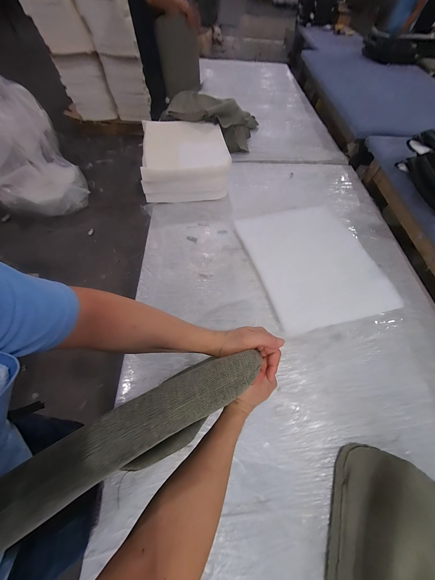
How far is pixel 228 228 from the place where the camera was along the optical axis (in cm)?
91.3

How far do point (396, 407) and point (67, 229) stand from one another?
2423mm

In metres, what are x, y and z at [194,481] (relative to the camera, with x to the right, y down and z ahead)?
(-0.033, 0.272, 0.270)

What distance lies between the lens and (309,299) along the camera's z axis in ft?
2.345

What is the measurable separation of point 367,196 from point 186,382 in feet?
4.417

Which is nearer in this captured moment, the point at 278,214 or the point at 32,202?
the point at 278,214

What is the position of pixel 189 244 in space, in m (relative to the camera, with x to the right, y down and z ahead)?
(-0.125, -0.204, 0.864)

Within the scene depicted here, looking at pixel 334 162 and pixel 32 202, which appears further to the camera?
pixel 32 202

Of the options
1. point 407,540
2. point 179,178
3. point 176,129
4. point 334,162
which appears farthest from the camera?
point 334,162

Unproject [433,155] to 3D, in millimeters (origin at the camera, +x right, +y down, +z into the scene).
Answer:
(935, -582, 825)

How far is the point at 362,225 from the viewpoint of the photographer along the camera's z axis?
37.44 inches

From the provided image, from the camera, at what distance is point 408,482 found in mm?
446

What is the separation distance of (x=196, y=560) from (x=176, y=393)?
0.186 m

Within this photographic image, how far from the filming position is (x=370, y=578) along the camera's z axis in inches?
16.27

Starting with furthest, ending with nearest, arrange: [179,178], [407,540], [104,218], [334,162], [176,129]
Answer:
[104,218] → [334,162] → [176,129] → [179,178] → [407,540]

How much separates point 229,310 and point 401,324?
0.628m

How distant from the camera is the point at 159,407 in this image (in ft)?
0.796

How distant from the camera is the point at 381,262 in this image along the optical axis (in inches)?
33.06

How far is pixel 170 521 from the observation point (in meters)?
0.241

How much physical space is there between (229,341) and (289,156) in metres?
1.401

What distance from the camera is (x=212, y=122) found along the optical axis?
1.032 metres

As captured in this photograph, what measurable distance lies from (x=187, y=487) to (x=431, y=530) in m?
0.564

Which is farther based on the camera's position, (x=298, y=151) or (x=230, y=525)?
(x=298, y=151)
